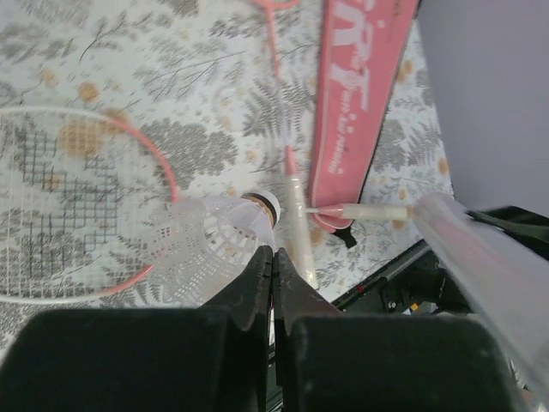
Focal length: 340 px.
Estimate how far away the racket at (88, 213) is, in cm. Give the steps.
Real size ≈ 20.1 cm
Endpoints: (88, 112), (88, 299)
Size in the image = 299 − 112 = 187 px
Distance from the camera = focal length × real size / size in the image = 340 × 20.1 / 187 = 36.5 cm
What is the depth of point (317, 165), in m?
0.530
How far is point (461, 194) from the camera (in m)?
0.840
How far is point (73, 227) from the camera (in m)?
0.349
